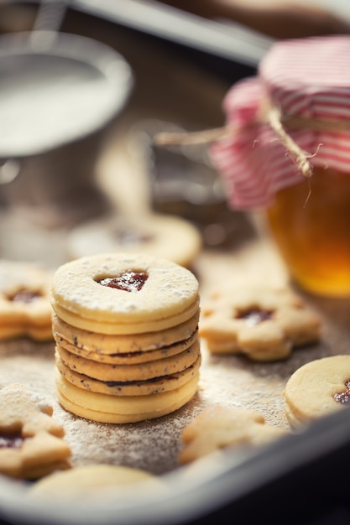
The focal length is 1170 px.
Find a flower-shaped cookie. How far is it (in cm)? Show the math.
Location: (258, 323)
Edges: (200, 322), (320, 324)
Apparent span = sqrt((320 - 200)^2 + (324 - 322)^2) = 120 px
Actual span ≈ 4.7 cm
Depth = focal length * actual span / apparent span = 1170 * 4.7 / 120 = 45.8 cm
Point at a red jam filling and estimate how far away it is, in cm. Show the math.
Location: (127, 281)
Edges: (99, 283), (148, 278)
Apparent span = sqrt((148 - 99)^2 + (283 - 278)^2) = 49 px
Actual span ≈ 1.7 cm
Depth = focal length * actual span / apparent span = 1170 * 1.7 / 49 = 40.6 cm
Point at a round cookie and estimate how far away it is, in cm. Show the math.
Location: (125, 305)
Edges: (51, 292), (197, 295)
Apparent span = sqrt((197 - 51)^2 + (295 - 292)^2) = 146 px
Actual span ≈ 5.0 cm
Depth = focal length * actual span / apparent span = 1170 * 5.0 / 146 = 40.1 cm
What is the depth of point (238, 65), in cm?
59.8
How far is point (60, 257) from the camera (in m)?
0.545
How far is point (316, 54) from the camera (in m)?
0.483
